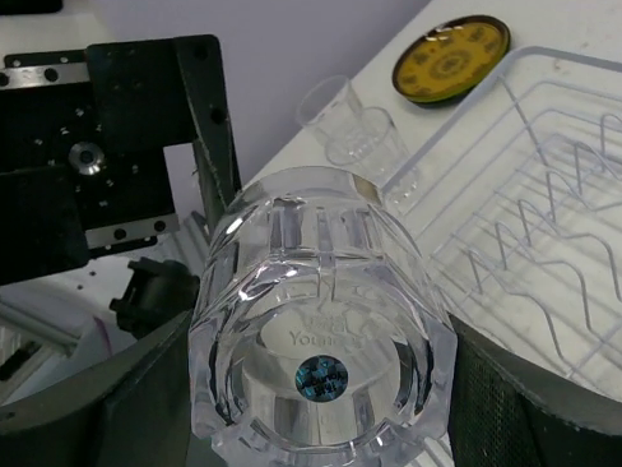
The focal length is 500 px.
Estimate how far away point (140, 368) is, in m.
0.101
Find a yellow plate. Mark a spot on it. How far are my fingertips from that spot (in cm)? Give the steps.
Where the fingertips would meet: pixel (316, 304), depth ≈ 14.9 cm
Yellow plate: pixel (456, 54), depth ≈ 64.8 cm
Forward = object depth - fingertip depth = 64.8 - 14.9 = 49.9 cm
Right of the fingertips ≈ 17.7 cm
Down from the fingertips ≈ -26.4 cm
Distance = sqrt(forward^2 + right^2 + down^2) = sqrt(49.9^2 + 17.7^2 + (-26.4)^2) = 59.2 cm
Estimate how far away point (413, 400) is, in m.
0.082
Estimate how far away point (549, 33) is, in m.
0.591
